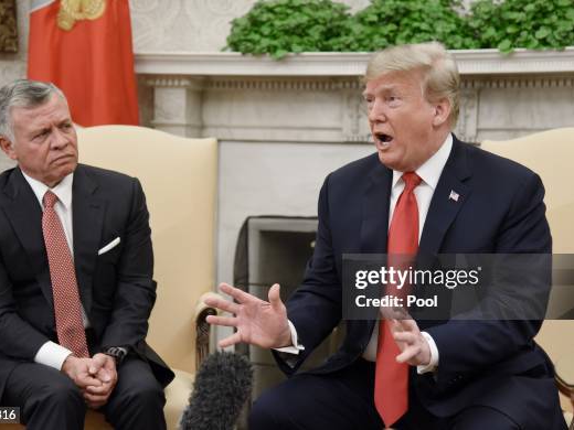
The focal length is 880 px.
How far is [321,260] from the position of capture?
7.62 feet

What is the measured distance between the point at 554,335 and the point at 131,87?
2216mm

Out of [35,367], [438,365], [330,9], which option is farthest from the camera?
[330,9]

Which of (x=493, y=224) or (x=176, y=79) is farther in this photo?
(x=176, y=79)

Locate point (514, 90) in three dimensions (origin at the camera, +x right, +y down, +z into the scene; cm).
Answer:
(99, -54, 382)

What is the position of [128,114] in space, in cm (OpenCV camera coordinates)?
(-72, -46, 399)

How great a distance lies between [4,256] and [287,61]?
180 cm

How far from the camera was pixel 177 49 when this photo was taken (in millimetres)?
4301

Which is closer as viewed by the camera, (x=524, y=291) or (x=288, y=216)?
(x=524, y=291)

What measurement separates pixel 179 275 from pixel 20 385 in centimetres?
78

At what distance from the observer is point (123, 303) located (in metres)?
2.54

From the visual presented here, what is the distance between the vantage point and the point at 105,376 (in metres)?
2.33

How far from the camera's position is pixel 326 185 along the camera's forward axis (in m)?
2.39

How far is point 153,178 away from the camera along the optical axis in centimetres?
301

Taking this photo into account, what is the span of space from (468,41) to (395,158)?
1706 millimetres

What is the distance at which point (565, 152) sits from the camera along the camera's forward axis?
274cm

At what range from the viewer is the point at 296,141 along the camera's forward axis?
13.6ft

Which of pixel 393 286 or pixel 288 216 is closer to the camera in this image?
pixel 393 286

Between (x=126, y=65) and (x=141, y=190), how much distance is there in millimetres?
1467

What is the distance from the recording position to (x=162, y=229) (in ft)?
9.76

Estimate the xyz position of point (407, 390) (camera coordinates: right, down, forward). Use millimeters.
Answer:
(292, 425, 2119)

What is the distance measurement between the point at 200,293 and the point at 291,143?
1.39 m

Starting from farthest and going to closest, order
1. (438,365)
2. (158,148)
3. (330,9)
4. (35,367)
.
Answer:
(330,9)
(158,148)
(35,367)
(438,365)
